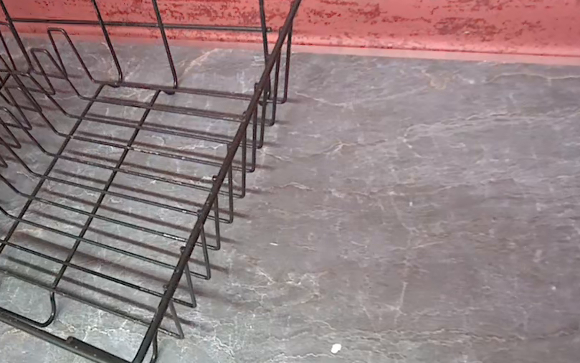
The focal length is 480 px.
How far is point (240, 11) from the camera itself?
0.563 meters

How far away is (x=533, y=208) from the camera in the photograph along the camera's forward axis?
408 millimetres

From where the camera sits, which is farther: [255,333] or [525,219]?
[525,219]

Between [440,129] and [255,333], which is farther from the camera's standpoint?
[440,129]

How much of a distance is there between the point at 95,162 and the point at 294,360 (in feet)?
0.961

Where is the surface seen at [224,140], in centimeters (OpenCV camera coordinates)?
(-6.9, -3.7, 49.1)

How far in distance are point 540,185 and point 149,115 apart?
36.5 cm

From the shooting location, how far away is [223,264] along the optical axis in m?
0.410

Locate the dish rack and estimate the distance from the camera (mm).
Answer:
(286, 26), 408 mm

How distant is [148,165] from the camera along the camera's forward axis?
48.4 cm

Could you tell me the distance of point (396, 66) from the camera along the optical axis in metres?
0.511

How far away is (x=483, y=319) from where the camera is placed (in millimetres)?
361

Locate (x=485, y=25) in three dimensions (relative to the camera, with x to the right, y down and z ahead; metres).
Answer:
(0.167, -0.125, 0.508)

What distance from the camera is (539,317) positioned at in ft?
1.178

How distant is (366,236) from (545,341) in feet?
0.445

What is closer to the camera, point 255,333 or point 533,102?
point 255,333

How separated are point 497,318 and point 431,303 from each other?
42 millimetres

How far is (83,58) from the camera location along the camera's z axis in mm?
604
